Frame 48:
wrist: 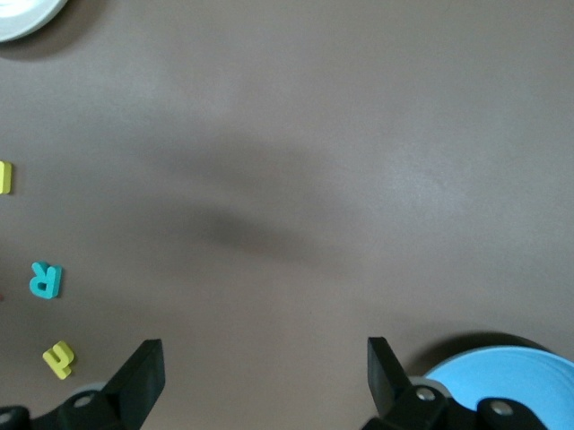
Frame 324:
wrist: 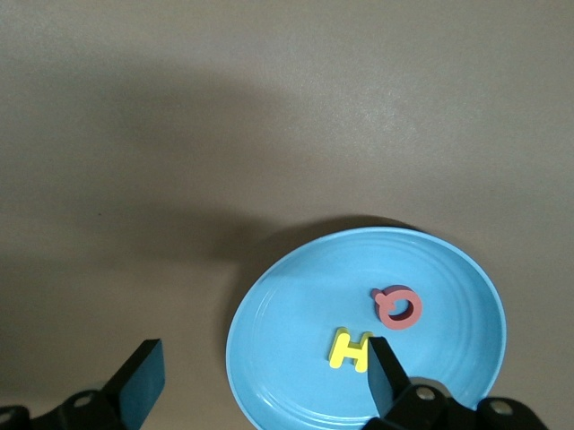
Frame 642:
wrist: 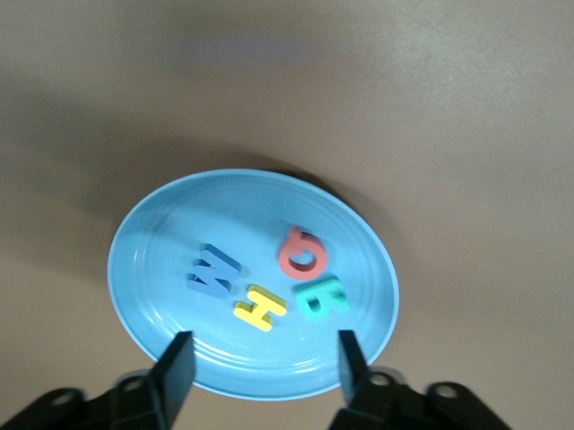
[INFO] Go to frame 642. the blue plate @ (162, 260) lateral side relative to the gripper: Left.
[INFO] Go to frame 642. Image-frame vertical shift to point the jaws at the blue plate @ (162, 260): Up.
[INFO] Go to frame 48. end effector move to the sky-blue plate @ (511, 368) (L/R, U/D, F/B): Right 21.6 centimeters; down 9.6 centimeters; forward 13.8 centimeters.
